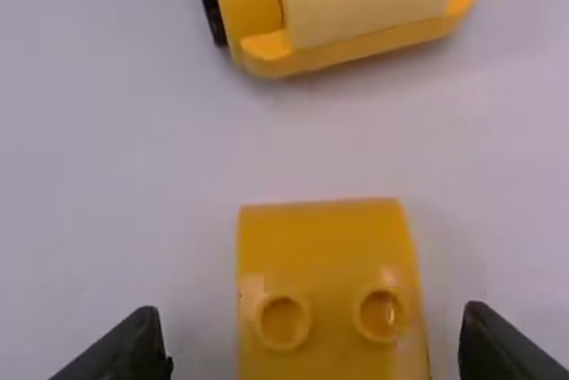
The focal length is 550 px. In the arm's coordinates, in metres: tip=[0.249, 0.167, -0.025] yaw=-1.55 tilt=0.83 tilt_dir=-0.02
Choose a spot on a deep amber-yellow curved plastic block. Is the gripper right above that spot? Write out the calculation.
Deep amber-yellow curved plastic block: at (332, 351)
Where the gripper would land: (313, 335)
Gap right in the picture ≈ 0.002 m
Gap up in the picture ≈ -0.003 m
Picture right, in the arm's axes = (cos(yaw), sin(yaw)) = (cos(-1.55), sin(-1.55)) = (0.021, -1.000)
Picture up, in the arm's axes = (-sin(yaw), cos(yaw)) = (1.000, 0.021)
Move = gap right × picture right + gap up × picture up = 0.002 × (0.021, -1.000) + (-0.003) × (1.000, 0.021) = (-0.003, -0.002) m
Goal = tip + move = (0.249, 0.167) + (-0.003, -0.002) = (0.246, 0.165) m
Distance to move = √((-0.003)² + (-0.002)²) = 0.004 m
Lined up (within 0.02 m)? 0.004 < 0.02, so yes
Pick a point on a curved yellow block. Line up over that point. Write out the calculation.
Curved yellow block: at (332, 253)
Where the gripper would land: (313, 335)
Gap right in the picture ≈ 0.002 m
Gap up in the picture ≈ 0.012 m
Picture right, in the arm's axes = (cos(yaw), sin(yaw)) = (cos(-1.55), sin(-1.55)) = (0.021, -1.000)
Picture up, in the arm's axes = (-sin(yaw), cos(yaw)) = (1.000, 0.021)
Move = gap right × picture right + gap up × picture up = 0.002 × (0.021, -1.000) + 0.012 × (1.000, 0.021) = (0.012, -0.002) m
Goal = tip + move = (0.249, 0.167) + (0.012, -0.002) = (0.261, 0.165) m
Distance to move = √(0.012² + (-0.002)²) = 0.012 m
Lined up to begin with (within 0.02 m)? 0.012 < 0.02, so yes
